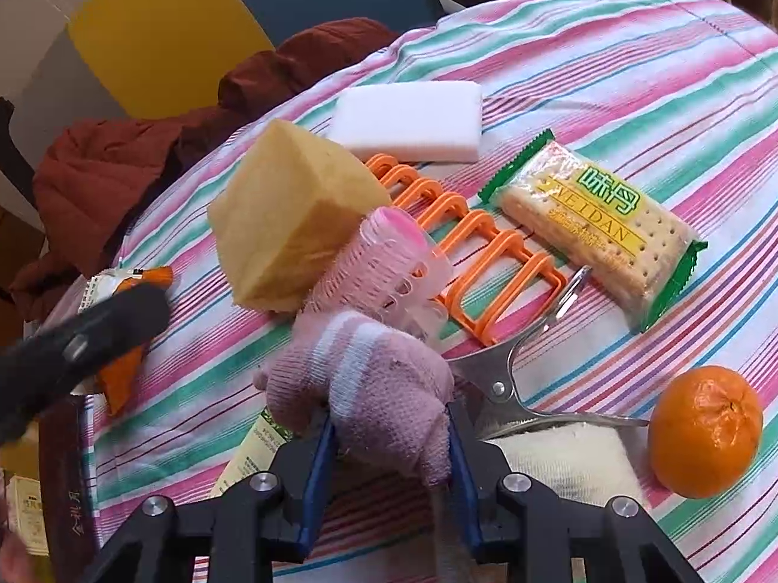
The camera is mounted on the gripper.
[request] In the real world, how wide is the pink cloth at (388, 388)?
[reply] roughly 3.8 cm
[request] Which one's further back, the pink cloth at (388, 388) or the green-ended cracker packet at (604, 224)?
[reply] the green-ended cracker packet
